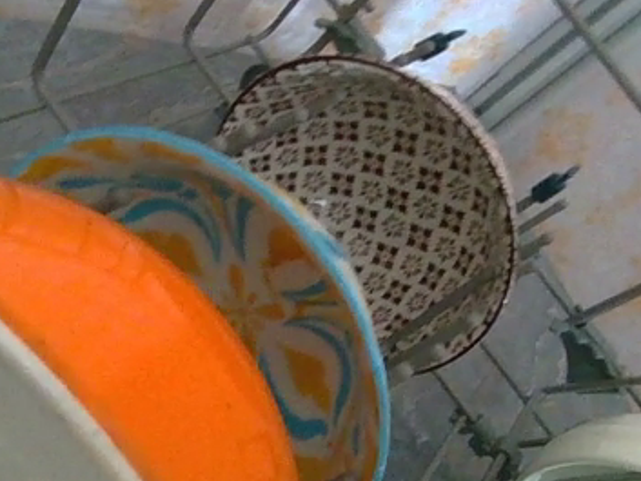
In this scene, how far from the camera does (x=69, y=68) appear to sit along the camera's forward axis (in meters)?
0.336

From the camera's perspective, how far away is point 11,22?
1.071 feet

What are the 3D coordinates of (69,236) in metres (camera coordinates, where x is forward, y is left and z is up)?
(0.074, 0.027, 0.000)

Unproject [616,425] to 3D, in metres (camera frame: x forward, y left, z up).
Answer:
(0.274, -0.112, -0.071)

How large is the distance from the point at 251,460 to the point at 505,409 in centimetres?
36.6

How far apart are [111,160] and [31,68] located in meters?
0.189

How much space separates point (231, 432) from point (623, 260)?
556 millimetres

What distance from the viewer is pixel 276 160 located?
10.89 inches

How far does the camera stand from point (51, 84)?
0.323 metres

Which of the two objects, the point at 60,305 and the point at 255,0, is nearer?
the point at 60,305

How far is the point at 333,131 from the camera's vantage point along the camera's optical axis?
0.883ft

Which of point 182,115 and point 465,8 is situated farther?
point 465,8

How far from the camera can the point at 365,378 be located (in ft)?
0.491

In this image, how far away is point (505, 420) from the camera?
409 mm

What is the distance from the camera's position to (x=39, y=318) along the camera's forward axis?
6.0 cm

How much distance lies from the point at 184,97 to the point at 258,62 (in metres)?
0.074

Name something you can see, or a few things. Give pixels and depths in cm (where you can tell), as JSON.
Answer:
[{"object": "orange bowl", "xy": [108, 358], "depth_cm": 6.3}, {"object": "brown-patterned bowl", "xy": [389, 187]}, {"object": "blue-and-orange bowl", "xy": [271, 289]}]

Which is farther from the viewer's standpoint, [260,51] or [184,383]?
[260,51]
